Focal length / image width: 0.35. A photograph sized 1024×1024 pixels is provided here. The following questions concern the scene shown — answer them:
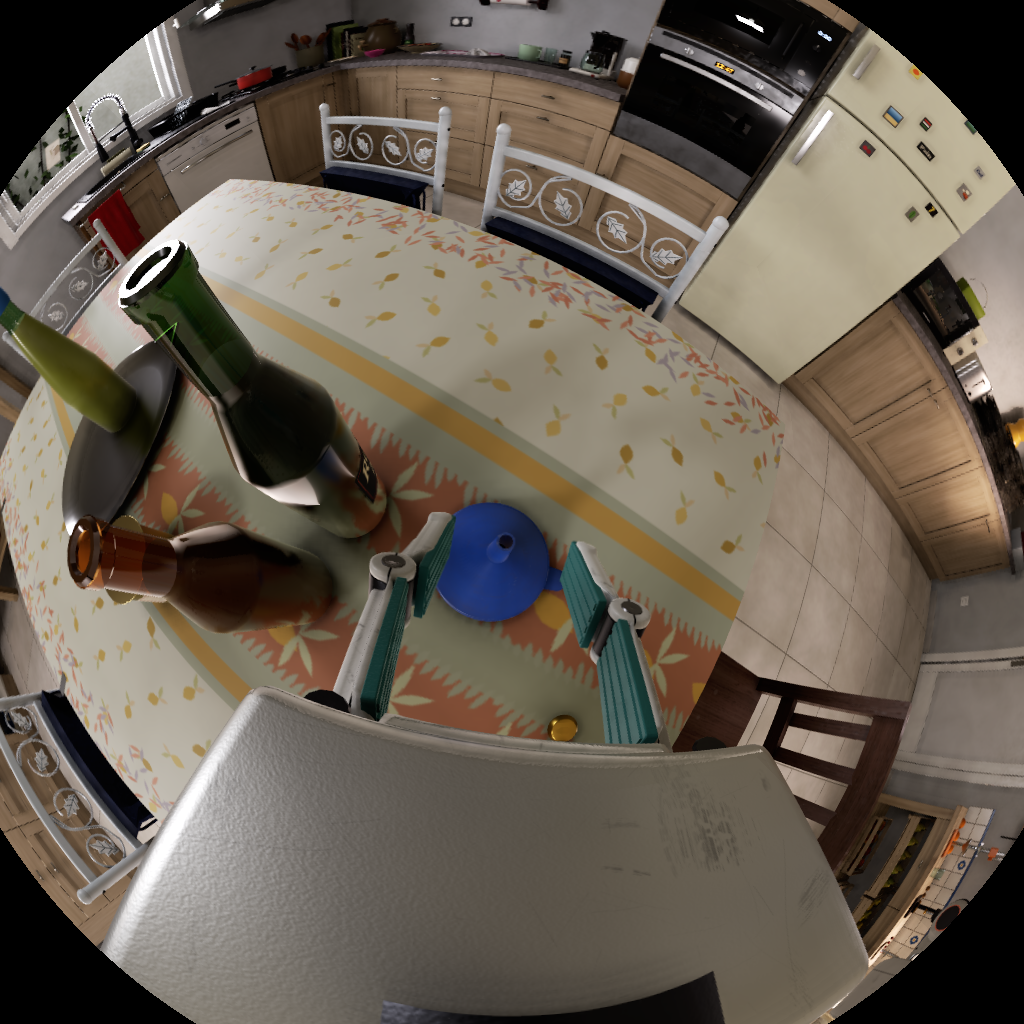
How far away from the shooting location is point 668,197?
1.07 meters

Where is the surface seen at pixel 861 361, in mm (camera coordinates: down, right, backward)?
(-739, 1717, -1074)

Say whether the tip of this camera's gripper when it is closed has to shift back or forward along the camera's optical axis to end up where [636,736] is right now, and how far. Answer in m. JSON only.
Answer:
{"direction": "back", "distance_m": 0.096}

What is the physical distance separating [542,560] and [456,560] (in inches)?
3.26

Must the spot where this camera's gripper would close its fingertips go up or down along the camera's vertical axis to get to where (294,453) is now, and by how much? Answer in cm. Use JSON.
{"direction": "up", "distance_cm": 5.5}

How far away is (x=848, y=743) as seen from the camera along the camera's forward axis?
1.12 metres

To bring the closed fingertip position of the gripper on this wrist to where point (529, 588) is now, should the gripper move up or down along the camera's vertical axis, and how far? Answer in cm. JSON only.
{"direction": "down", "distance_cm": 4.4}

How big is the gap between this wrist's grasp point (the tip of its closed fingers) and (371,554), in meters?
0.21

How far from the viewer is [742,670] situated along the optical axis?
0.68 m

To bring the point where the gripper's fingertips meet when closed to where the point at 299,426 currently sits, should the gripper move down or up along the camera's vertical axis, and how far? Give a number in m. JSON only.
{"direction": "up", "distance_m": 0.068}

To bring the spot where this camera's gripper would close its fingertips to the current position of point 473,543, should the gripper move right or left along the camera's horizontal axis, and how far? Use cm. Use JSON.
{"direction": "left", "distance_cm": 3.0}

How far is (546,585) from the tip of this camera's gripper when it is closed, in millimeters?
187

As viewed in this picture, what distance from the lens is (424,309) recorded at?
41.1 cm

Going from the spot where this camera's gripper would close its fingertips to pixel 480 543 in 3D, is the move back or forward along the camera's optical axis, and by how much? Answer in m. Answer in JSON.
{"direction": "forward", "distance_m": 0.117}

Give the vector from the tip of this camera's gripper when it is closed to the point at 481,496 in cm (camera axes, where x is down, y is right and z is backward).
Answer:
(-4.1, -2.9, -19.2)

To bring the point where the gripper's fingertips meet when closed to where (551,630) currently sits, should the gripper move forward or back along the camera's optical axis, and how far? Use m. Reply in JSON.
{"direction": "forward", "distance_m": 0.170}

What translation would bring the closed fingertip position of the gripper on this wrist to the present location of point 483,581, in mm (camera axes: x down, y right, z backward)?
(32, -22, -122)

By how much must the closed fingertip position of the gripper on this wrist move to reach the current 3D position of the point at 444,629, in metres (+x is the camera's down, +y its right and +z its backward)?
(0.086, -0.063, -0.156)

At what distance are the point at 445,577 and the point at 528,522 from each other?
95 millimetres

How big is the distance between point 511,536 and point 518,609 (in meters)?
0.13
